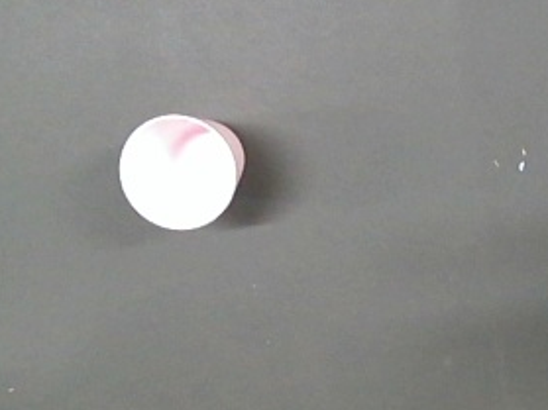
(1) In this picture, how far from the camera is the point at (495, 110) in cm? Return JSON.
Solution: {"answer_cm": 54.7}
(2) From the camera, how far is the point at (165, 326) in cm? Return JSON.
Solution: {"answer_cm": 62.2}
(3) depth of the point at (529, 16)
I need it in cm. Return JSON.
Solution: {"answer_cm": 53.0}
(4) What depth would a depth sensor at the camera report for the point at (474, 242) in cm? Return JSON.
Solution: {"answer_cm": 56.9}
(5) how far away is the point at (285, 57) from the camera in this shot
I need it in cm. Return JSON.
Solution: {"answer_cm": 56.5}
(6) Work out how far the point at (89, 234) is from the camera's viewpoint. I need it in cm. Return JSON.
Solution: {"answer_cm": 61.6}
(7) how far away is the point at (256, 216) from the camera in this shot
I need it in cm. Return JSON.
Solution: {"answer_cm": 59.3}
